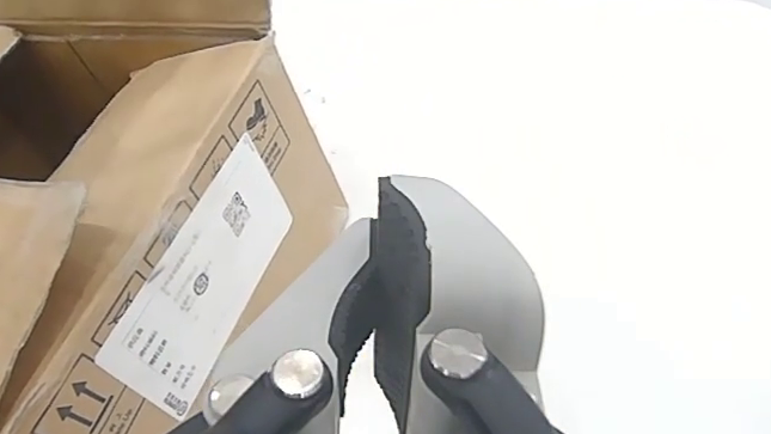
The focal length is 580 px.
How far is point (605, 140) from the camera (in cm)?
41.1
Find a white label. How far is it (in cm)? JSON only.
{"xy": [164, 348], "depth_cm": 26.8}
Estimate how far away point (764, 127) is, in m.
0.386
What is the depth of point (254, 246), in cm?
31.5
